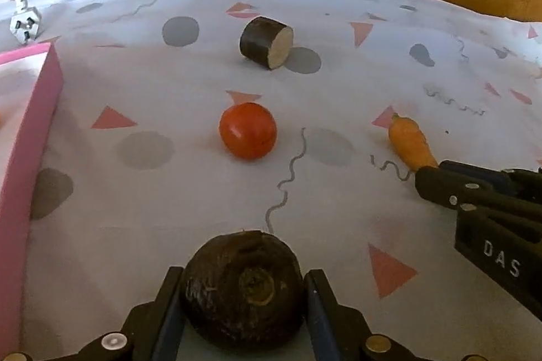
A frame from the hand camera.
The estimated width of the dark round root is 3.9 cm.
The camera's distance to the dark round root comes out to 10.1 cm.
The pink-walled tray sits 12.1 cm from the camera.
